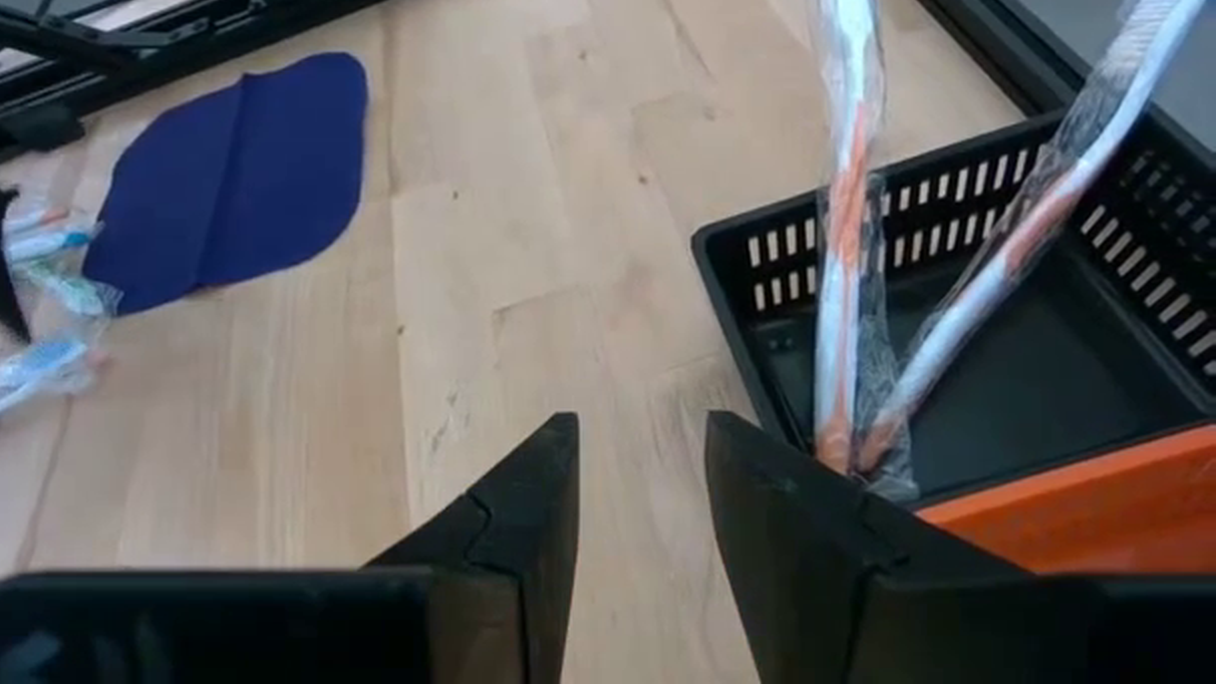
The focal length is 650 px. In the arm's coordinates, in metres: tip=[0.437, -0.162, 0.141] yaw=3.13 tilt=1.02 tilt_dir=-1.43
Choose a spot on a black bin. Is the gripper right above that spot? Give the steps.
Black bin: at (1056, 344)
Spot straight below the gripper: (711, 620)
Offset right in the picture ≈ 0.133 m
Offset up in the picture ≈ 0.082 m
Picture right, in the arm's axes = (cos(yaw), sin(yaw)) = (cos(3.13), sin(3.13)) = (-1.000, 0.012)
Picture up, in the arm's axes = (-sin(yaw), cos(yaw)) = (-0.012, -1.000)
Move = offset right * picture right + offset up * picture up = 0.133 * (-1.000, 0.012) + 0.082 * (-0.012, -1.000) = (-0.134, -0.080) m
New position = tip + move = (0.437, -0.162) + (-0.134, -0.080) = (0.303, -0.242) m
Distance to move = sqrt((-0.134)^2 + (-0.080)^2) = 0.156 m
Lined up (within 0.02 m)? 0.156 >= 0.02, so no
